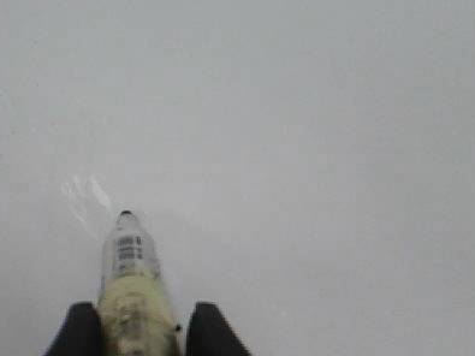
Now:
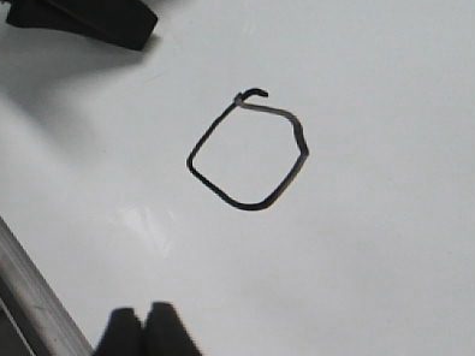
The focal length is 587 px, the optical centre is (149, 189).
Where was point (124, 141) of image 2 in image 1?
out of view
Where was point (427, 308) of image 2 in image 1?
out of view
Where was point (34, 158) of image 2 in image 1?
out of view
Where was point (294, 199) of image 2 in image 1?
out of view
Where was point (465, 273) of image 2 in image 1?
out of view
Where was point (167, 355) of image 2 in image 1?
on the gripper
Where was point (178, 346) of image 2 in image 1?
on the gripper
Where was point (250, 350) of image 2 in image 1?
out of view
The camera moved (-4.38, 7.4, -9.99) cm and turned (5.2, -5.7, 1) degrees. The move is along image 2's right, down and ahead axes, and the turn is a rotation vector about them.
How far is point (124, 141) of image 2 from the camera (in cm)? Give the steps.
Match in image 1: out of view, so can't triangulate
Depth by eye ≈ 33.1 cm
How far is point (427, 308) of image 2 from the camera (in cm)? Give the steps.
Match in image 1: out of view, so can't triangulate
Depth by eye ≈ 23.3 cm
